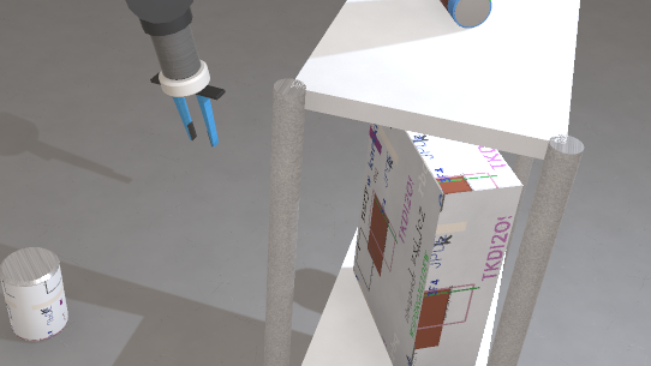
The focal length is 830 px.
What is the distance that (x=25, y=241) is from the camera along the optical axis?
1.274m

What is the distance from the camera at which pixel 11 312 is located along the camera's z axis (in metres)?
1.091

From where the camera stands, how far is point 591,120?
66.02 inches

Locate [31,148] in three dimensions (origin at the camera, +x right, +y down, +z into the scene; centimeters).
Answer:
(-51.7, -6.1, 147.0)

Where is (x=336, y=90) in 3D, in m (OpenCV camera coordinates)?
(0.006, -0.051, 0.457)

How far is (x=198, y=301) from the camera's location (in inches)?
47.11

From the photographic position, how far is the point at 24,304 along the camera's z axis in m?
1.070

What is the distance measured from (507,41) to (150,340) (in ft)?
2.523

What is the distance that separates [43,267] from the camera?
1.076 meters

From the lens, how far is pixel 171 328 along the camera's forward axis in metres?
1.152

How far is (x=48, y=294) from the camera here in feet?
3.534

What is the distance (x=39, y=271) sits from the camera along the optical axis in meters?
1.068

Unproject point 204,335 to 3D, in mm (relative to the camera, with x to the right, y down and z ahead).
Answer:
(-166, 210, 1146)
